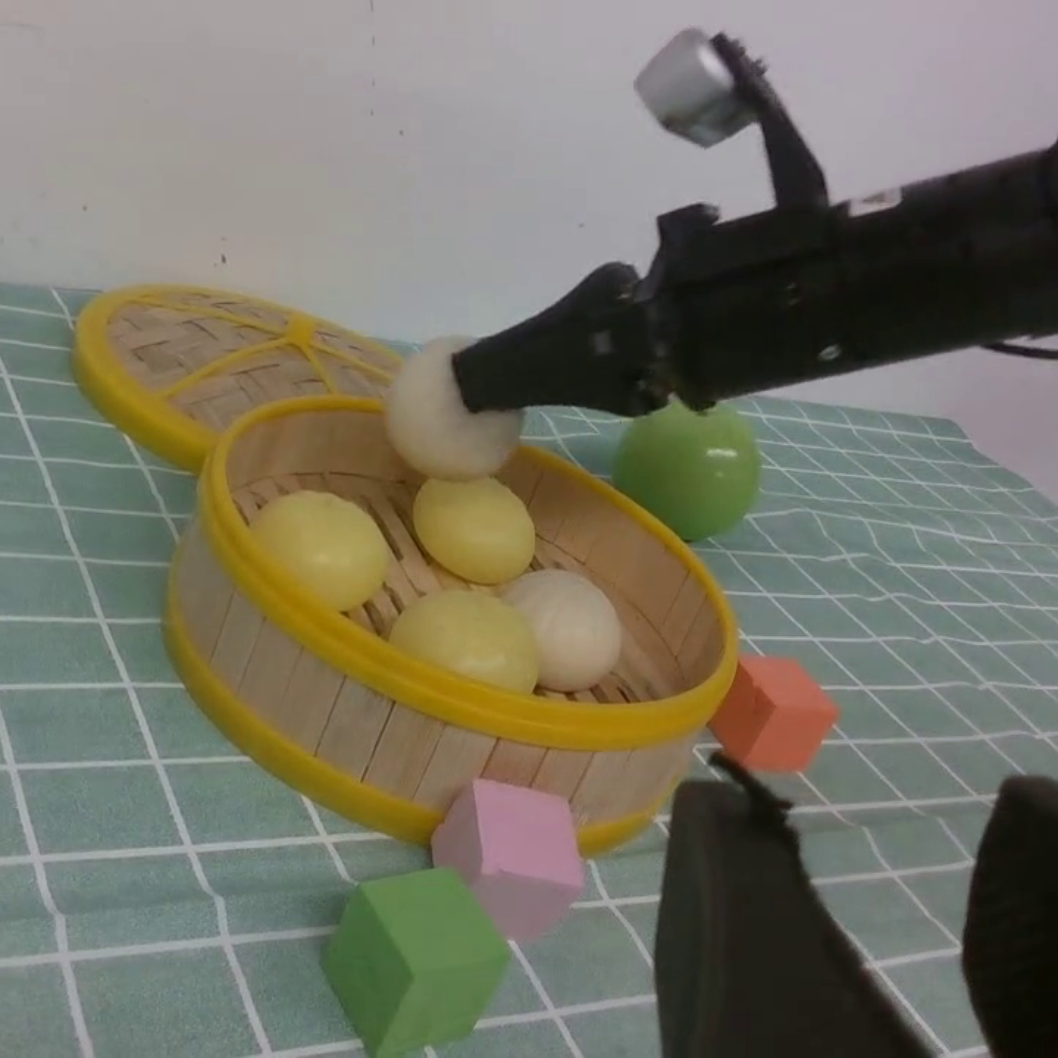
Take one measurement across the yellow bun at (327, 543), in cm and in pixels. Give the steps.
Real size ≈ 5.1 cm
Edges: (278, 498), (377, 590)
Size in the image = √((377 - 278)² + (590 - 498)²) = 135 px
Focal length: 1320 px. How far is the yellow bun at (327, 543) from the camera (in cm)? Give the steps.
Distance = focal length × real size / size in the image = 1320 × 5.1 / 135 = 49.9 cm
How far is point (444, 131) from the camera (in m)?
0.80
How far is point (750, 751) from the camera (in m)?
0.56
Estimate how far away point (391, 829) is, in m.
0.45
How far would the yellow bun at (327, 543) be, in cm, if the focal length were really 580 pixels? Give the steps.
Distance = focal length × real size / size in the image = 580 × 5.1 / 135 = 21.9 cm
